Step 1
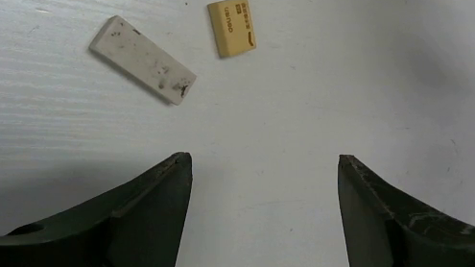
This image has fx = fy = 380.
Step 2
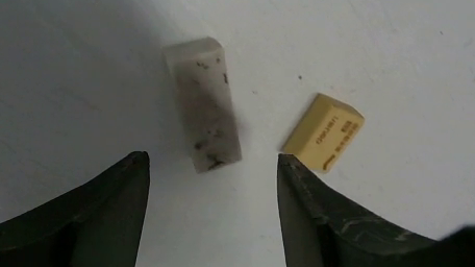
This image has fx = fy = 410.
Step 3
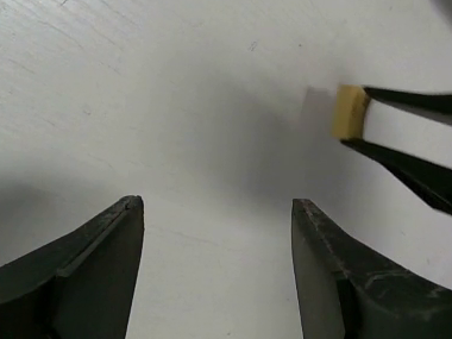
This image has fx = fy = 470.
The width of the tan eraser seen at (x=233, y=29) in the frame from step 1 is 2.4 cm.
